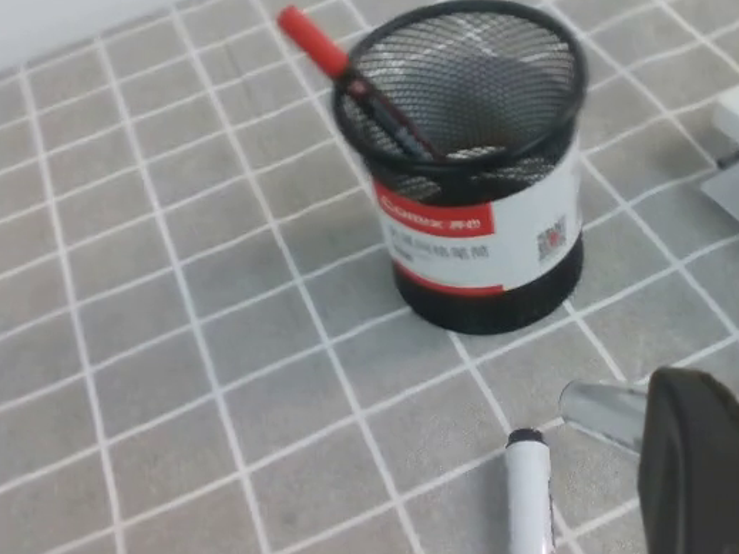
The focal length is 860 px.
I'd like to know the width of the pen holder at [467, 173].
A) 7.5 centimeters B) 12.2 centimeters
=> A)
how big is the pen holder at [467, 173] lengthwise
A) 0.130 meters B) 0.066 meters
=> A)
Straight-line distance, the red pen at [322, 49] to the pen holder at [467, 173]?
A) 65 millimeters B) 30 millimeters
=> A)
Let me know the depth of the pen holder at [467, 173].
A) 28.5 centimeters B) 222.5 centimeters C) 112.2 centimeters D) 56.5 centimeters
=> A)
